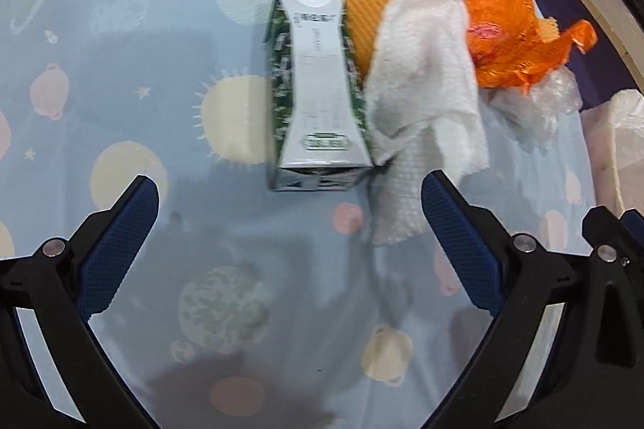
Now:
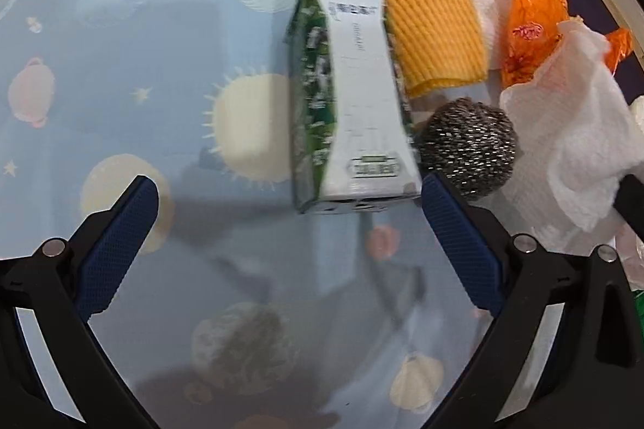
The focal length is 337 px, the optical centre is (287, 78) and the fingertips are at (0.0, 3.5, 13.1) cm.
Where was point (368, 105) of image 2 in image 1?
[322, 93]
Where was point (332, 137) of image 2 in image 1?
[291, 118]
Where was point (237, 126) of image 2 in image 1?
[221, 117]
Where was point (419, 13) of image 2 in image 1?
[377, 20]
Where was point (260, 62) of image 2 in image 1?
[242, 66]
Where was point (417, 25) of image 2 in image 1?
[374, 30]
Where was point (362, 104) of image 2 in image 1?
[317, 92]
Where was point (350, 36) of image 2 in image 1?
[310, 39]
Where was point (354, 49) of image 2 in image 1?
[313, 49]
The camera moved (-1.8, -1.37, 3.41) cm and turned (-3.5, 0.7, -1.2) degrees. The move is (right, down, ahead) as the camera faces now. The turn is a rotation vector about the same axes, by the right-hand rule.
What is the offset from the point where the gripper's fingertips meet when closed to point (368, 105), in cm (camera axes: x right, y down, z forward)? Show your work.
In image 1: (322, 93)
Lens distortion: small
Without the rotation = (322, 93) rotated by (3.5, -0.7, 1.2) degrees = (318, 73)
Disparity in x = 318 − 368 = -50 px
Pixels from centre = 318 − 287 = 31 px
Depth = (focal length × move right − pixels from centre × move ahead) / disparity = (337 × (-1.8) − 31 × 3.41) / (-50) = (-606.6 − 105.71) / (-50) = -712.31 / (-50) = 14.2 cm
Right of the camera = (x − centre x) × depth / focal length = (368 − 287) × 14.2 / 337 = 3.4 cm
Down from the camera = (y − centre y) × depth / focal length = (105 − 78) × 14.2 / 337 = 1.1 cm
Offset = (right, down, depth) − fingertips = (3.4, 1.1, 14.2) − (0.0, 3.5, 13.1) = (3.4, -2.4, 1.1) cm
Between the fingers? no
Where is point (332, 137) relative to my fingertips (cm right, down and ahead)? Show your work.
In image 1: (291, 118)
Lens distortion: small
Without the rotation = (291, 118) rotated by (3.5, -0.7, 1.2) degrees = (286, 97)
Disparity in x = 286 − 332 = -46 px
Pixels from centre = 286 − 287 = -1 px
Depth = (focal length × move right − pixels from centre × move ahead) / disparity = (337 × (-1.8) − (-1) × 3.41) / (-46) = (-606.6 − (-3.41)) / (-46) = -603.19 / (-46) = 13.1 cm
Right of the camera = (x − centre x) × depth / focal length = (332 − 287) × 13.1 / 337 = 1.7 cm
Down from the camera = (y − centre y) × depth / focal length = (137 − 78) × 13.1 / 337 = 2.3 cm
Offset = (right, down, depth) − fingertips = (1.7, 2.3, 13.1) − (0.0, 3.5, 13.1) = (1.7, -1.2, 0.0) cm
Between the fingers? maybe
